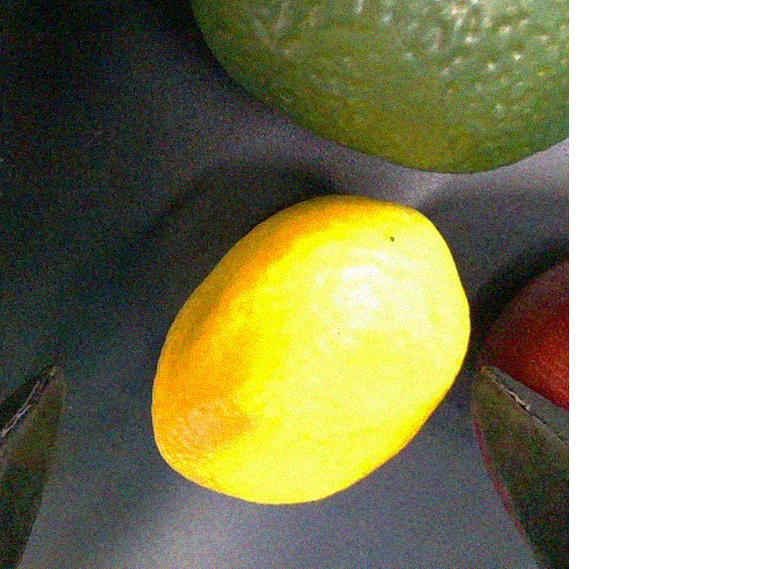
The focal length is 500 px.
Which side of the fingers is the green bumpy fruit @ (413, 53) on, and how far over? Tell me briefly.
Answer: Roughly 1.9 cm right.
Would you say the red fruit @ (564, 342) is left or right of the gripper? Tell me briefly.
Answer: The answer is right.
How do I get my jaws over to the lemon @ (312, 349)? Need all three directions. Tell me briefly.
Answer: Shift 0.9 cm right, 1.0 cm up and 0.2 cm back.
